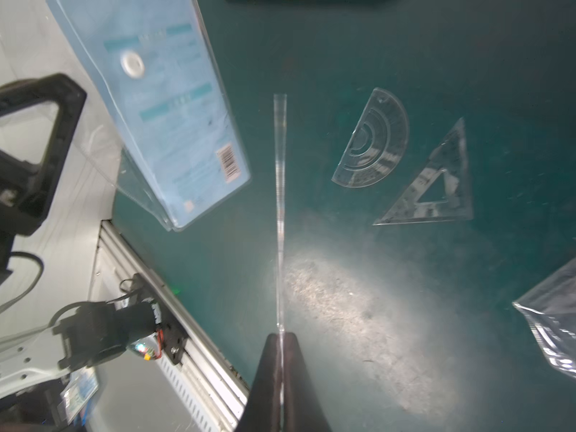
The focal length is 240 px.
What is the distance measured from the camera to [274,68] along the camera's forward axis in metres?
0.33

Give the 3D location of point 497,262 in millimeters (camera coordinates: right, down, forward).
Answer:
(176, 36, 213)

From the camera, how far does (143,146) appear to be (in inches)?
6.16

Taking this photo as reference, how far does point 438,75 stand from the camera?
23.2 centimetres

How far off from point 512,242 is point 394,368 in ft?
0.51

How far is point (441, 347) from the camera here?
0.23 metres

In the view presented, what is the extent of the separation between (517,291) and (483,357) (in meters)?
0.06

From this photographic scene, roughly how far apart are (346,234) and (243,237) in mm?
157

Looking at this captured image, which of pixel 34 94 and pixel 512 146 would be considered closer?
pixel 34 94

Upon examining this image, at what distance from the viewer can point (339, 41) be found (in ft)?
0.92

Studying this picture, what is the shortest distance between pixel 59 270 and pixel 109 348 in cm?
39.8

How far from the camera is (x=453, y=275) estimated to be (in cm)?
22.9

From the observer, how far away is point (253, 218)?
0.35 meters

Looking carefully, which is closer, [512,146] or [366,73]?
[512,146]

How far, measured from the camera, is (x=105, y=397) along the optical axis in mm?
641

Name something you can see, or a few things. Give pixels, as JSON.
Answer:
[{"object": "ruler", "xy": [280, 209]}]

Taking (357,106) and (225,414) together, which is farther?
(225,414)

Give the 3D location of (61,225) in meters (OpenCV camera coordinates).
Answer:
(-0.553, 0.021, 0.564)
